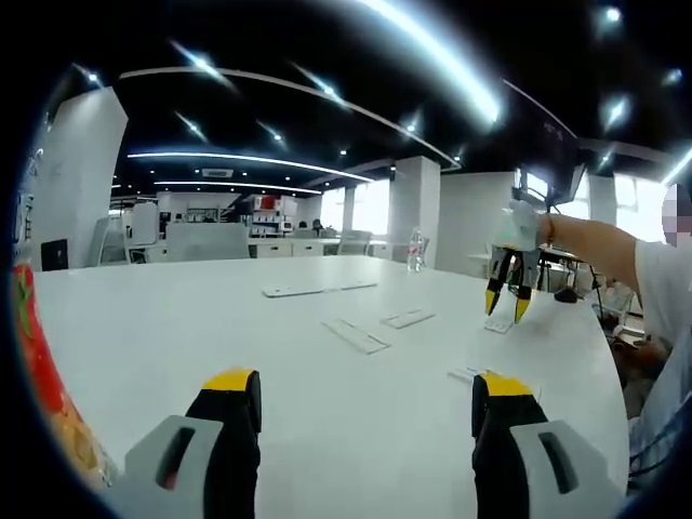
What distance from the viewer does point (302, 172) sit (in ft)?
18.377

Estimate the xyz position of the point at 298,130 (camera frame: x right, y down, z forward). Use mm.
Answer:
(-1108, -2437, 3439)

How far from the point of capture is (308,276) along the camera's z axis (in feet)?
2.168

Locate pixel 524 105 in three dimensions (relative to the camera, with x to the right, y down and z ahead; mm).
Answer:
(2034, -2009, 1727)

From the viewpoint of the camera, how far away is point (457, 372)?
21.6 centimetres

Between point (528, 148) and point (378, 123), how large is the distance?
2.610m

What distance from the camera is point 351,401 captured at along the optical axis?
172mm

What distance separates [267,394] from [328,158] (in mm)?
5370

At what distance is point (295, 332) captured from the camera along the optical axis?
0.977 ft

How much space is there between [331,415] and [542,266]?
6.055ft

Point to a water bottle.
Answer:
(416, 249)

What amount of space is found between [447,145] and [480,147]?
0.632 metres

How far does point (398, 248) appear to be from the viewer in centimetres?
394.5

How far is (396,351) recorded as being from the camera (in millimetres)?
264

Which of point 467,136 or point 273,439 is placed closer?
point 273,439

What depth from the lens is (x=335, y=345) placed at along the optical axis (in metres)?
0.271

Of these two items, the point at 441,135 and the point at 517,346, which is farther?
the point at 441,135

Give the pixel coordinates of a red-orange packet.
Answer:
(38, 368)
